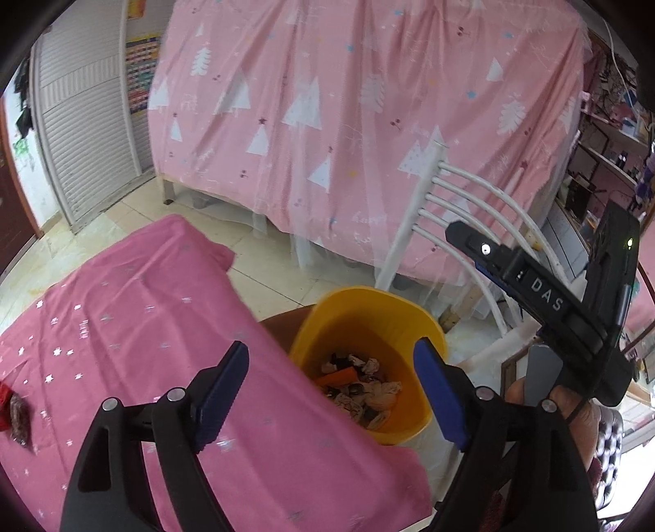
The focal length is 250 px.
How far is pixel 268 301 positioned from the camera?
1.11m

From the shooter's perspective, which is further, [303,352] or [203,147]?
[203,147]

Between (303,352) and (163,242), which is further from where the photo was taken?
(303,352)

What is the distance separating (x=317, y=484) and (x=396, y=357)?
0.36 meters

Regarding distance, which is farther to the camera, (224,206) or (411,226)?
(224,206)

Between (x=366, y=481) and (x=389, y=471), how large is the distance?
0.067ft

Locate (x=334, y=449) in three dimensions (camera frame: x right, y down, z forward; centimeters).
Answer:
(0.4, 12.3, 15.0)

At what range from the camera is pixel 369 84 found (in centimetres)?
68.8

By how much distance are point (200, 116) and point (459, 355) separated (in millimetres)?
1728

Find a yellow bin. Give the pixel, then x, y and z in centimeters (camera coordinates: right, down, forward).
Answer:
(328, 327), at (-0.1, 8.7, 43.5)

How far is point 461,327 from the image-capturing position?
1.14m

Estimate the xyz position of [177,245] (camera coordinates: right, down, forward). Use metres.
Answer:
(-0.174, -0.038, 0.251)

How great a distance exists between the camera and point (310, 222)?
1015mm

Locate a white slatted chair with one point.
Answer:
[455, 213]

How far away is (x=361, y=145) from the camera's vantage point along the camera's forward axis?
2.701 feet

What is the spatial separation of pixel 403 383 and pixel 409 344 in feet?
0.30

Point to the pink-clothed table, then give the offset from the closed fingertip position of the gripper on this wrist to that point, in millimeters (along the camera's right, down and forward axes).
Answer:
(143,327), offset (-171, 11, 53)

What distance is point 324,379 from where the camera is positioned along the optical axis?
1.573ft

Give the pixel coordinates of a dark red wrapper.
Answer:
[16, 413]

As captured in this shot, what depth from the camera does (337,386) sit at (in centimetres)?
47.8

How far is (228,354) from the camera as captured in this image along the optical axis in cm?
9.9

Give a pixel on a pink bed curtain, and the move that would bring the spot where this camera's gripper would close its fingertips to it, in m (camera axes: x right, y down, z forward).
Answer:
(369, 102), offset (0.145, -0.667, 0.604)
